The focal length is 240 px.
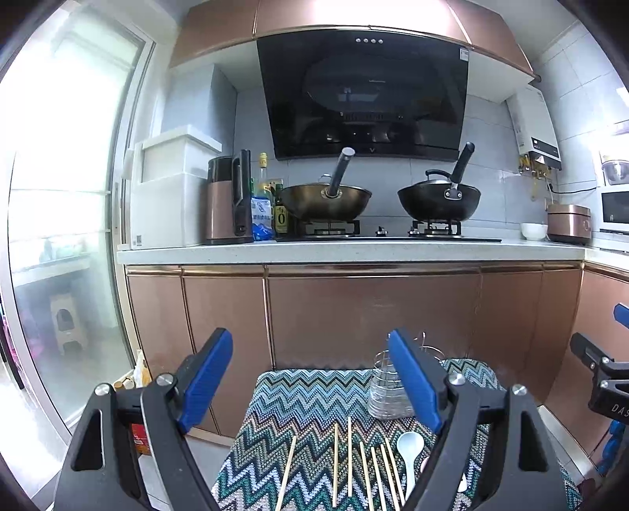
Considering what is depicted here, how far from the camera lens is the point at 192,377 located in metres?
0.077

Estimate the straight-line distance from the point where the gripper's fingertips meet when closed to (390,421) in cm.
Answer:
42.0

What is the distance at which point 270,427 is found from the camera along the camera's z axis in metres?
0.393

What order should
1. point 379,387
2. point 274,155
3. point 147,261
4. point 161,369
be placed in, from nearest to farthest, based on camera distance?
point 379,387 → point 147,261 → point 161,369 → point 274,155

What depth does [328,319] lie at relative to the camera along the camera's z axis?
59.8 cm

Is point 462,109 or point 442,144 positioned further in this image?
point 442,144

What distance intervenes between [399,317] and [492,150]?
3.886 feet

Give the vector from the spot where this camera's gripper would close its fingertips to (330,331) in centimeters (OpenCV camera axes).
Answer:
(4.9, 13.8, 47.3)

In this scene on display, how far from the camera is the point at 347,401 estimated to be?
47.3 cm

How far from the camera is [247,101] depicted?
107.7 centimetres

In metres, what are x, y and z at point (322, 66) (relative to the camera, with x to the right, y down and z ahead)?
(0.044, -0.761, 0.694)

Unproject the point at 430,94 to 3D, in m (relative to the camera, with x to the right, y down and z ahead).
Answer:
(0.460, -0.655, 0.673)

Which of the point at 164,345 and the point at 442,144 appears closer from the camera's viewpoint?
the point at 164,345

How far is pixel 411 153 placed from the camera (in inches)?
38.98

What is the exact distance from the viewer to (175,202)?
0.596 meters

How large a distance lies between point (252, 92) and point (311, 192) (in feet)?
2.886

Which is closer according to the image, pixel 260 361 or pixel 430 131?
pixel 260 361

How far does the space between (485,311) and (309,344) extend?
0.511 m

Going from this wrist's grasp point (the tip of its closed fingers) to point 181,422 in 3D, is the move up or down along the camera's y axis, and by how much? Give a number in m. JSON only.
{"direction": "down", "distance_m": 0.017}

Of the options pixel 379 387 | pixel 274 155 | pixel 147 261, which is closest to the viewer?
pixel 379 387

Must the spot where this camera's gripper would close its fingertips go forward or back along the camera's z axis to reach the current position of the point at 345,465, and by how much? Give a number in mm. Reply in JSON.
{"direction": "forward", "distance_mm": 166}

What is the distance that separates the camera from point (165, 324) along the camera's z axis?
66.4 centimetres

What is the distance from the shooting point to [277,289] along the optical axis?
599mm

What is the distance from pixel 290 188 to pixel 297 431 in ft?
2.190

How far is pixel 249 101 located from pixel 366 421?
1.457 m

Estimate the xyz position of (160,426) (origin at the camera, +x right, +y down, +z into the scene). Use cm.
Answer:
(-4.6, 4.9, 5.0)

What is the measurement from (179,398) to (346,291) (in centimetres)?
53.1
